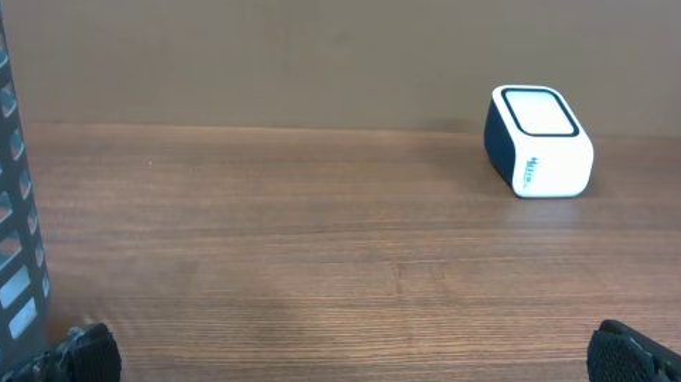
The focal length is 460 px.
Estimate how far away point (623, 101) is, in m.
0.635
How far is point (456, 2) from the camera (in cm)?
55.1
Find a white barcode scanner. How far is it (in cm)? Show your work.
Pixel: (540, 147)
Edges: (484, 141), (589, 141)
Size in pixels = 589 - 484 = 105 px
Actual size ≈ 11.2 cm
Distance from the camera = focal length · actual size / size in pixels = 460 · 11.2 / 105 = 49.1 cm
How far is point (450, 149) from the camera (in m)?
0.582
